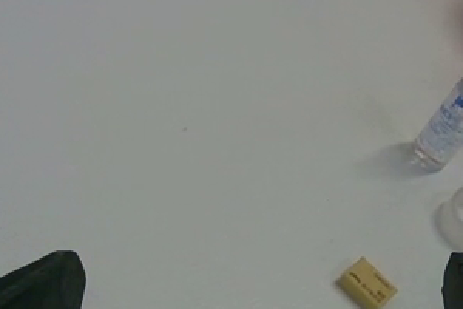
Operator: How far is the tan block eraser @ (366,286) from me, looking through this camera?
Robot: 15.0 inches
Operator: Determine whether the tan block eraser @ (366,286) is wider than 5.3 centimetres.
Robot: No
